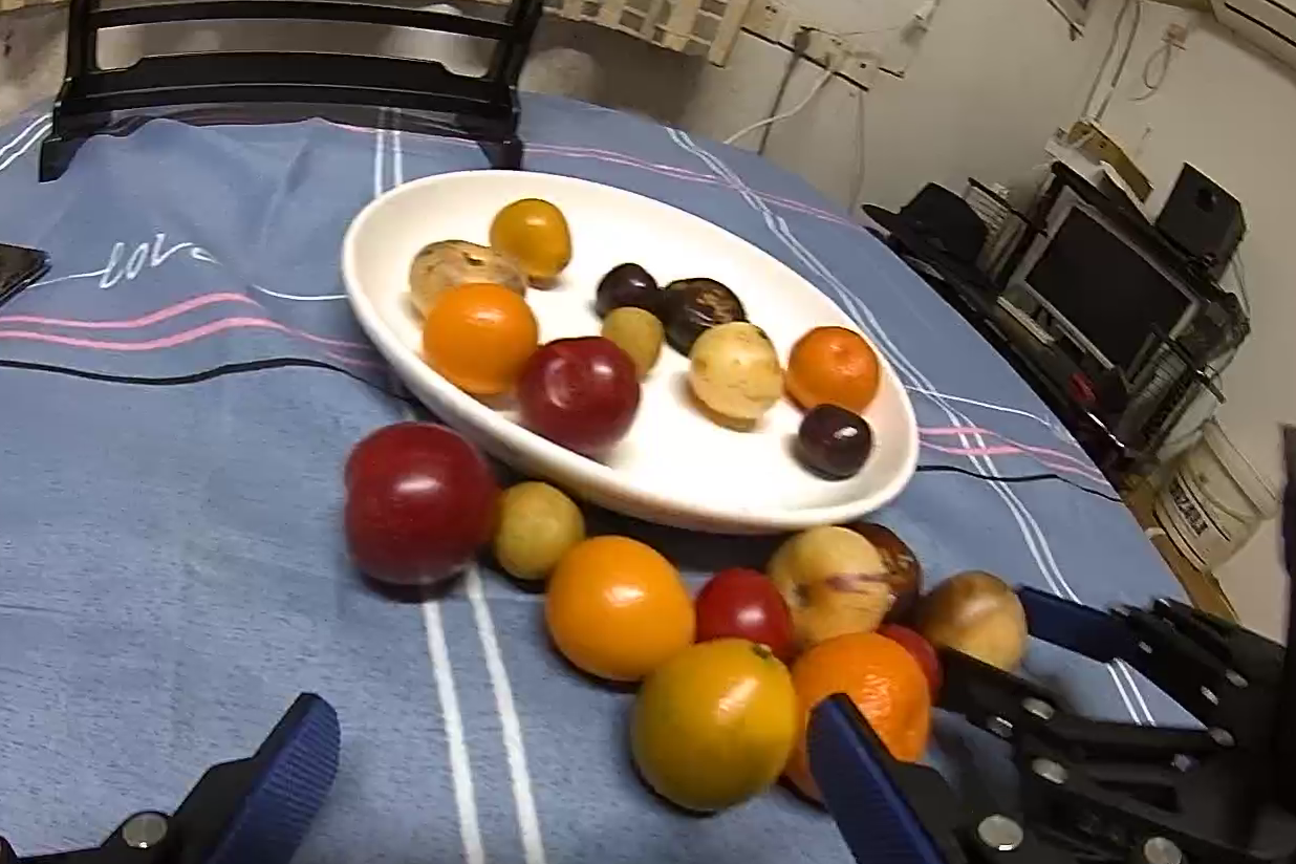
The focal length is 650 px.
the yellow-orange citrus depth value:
12.7cm
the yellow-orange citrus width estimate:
4.0cm
